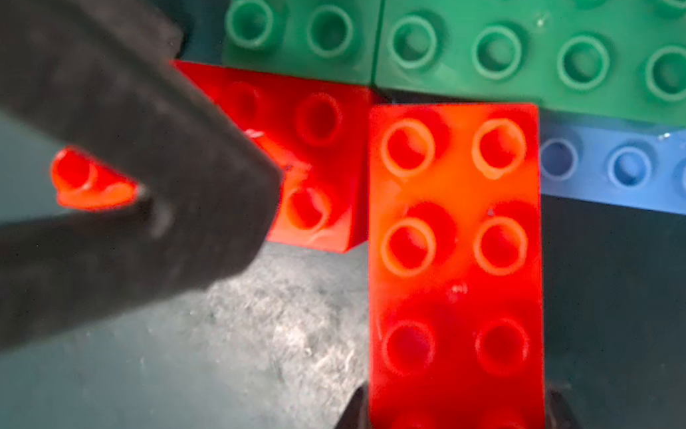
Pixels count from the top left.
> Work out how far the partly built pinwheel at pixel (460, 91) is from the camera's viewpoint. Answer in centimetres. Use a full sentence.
Looking through the camera, the partly built pinwheel at pixel (460, 91) is about 8.5cm away.
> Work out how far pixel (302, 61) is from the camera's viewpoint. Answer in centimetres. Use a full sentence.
Looking through the camera, pixel (302, 61) is about 9.4cm away.
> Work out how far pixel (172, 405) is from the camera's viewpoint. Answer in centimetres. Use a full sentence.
Looking through the camera, pixel (172, 405) is about 15.3cm away.
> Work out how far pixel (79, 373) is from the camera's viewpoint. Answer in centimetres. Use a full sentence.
Looking through the camera, pixel (79, 373) is about 16.1cm away.
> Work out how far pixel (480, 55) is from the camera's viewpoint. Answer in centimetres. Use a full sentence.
Looking through the camera, pixel (480, 55) is about 8.4cm away.
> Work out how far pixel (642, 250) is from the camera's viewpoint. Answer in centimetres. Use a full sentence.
Looking through the camera, pixel (642, 250) is about 11.1cm away.
